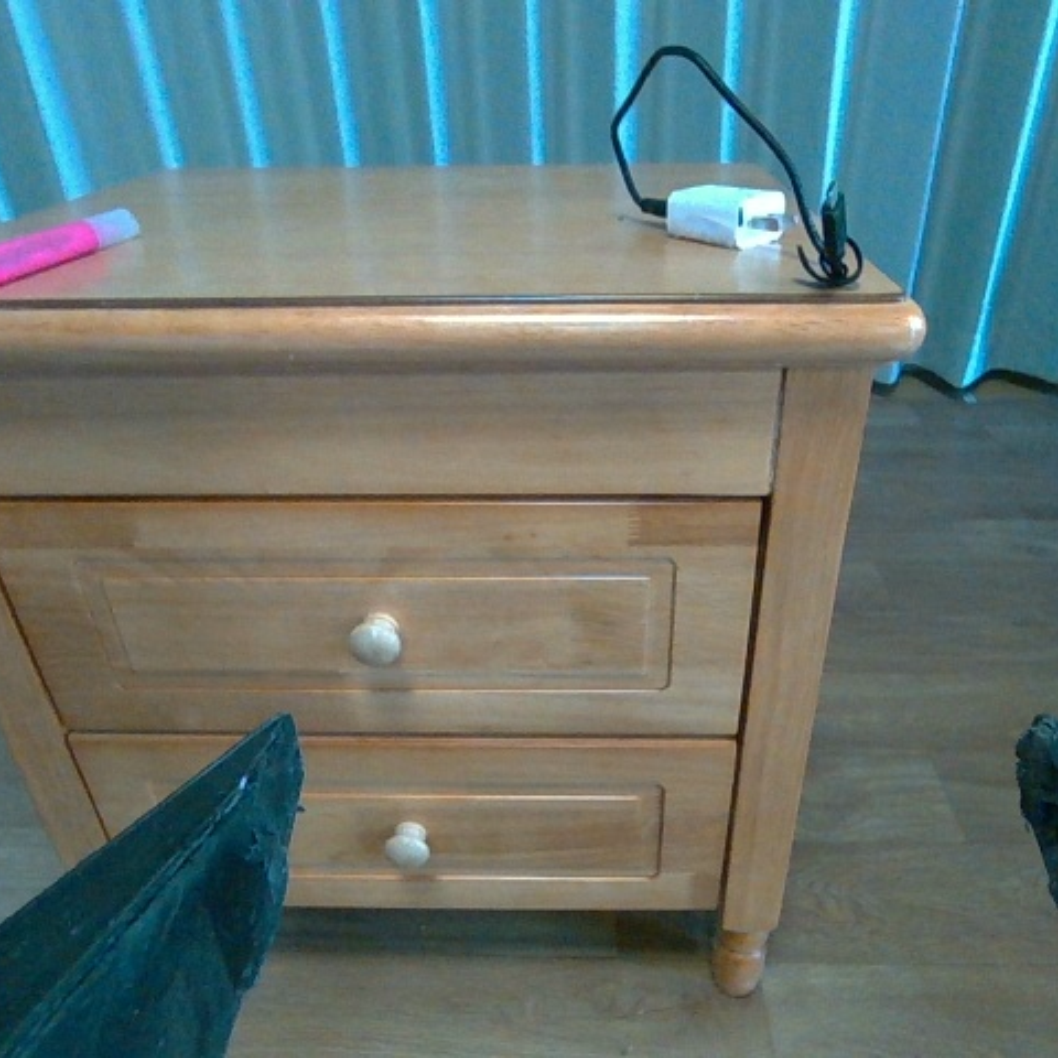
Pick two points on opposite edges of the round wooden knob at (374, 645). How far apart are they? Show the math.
True size ≈ 2.6 cm
Edge pixels: (359, 661), (398, 622)
Apparent size = √((398 - 359)² + (661 - 622)²) = 55 px
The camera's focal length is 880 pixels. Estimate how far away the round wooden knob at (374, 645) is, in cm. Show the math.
Depth = focal length × true size / apparent size = 880 × 2.6 / 55 = 41.6 cm
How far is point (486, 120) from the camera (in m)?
1.292
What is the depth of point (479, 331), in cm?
34.8
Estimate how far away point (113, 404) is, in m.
0.378
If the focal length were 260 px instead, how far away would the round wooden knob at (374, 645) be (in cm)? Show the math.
Depth = focal length × true size / apparent size = 260 × 2.6 / 55 = 12.3 cm
